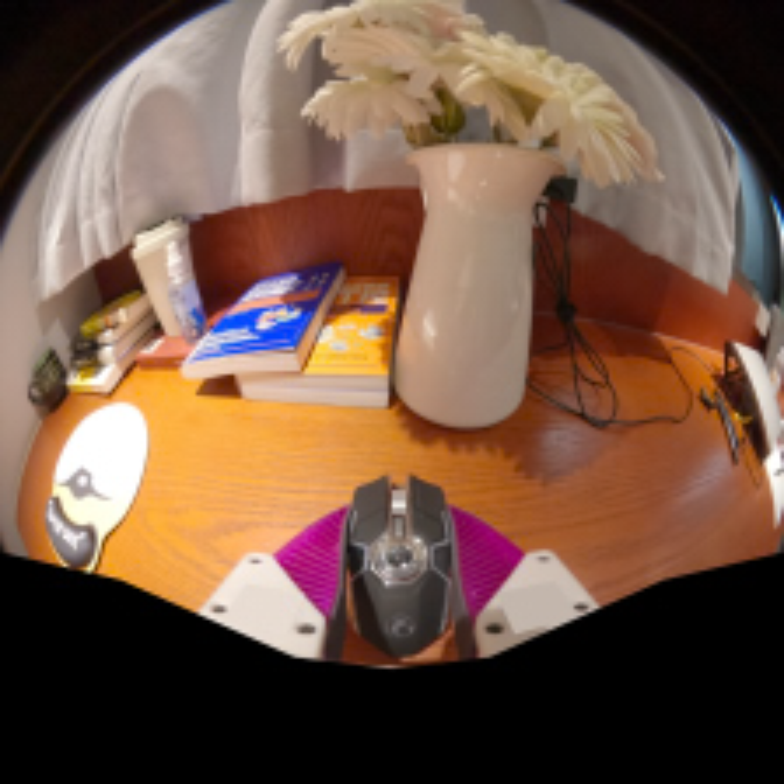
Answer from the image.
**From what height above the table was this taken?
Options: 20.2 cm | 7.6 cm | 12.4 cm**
20.2 cm

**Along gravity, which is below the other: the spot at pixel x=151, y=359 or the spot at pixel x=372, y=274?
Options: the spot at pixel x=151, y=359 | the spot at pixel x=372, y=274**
the spot at pixel x=151, y=359

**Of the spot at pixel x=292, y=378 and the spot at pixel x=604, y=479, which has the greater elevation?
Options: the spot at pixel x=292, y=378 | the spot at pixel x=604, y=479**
the spot at pixel x=292, y=378

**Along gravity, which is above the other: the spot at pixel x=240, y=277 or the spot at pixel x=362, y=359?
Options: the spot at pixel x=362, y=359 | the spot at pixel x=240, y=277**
the spot at pixel x=240, y=277

